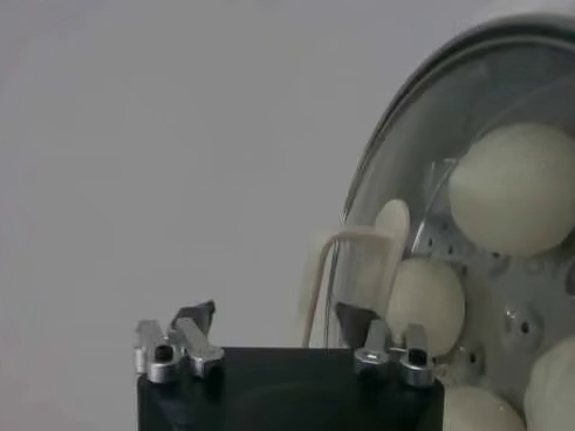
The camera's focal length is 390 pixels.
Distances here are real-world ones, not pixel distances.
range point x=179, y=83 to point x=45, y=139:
18.7 centimeters
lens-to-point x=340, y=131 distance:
53.3 centimeters
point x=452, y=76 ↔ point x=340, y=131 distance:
30.9 centimeters
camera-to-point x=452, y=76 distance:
22.6 centimeters
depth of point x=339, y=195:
54.5 centimeters
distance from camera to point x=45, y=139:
47.4 centimeters
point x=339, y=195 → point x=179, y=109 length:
24.3 centimeters
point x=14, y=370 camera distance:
50.5 centimeters
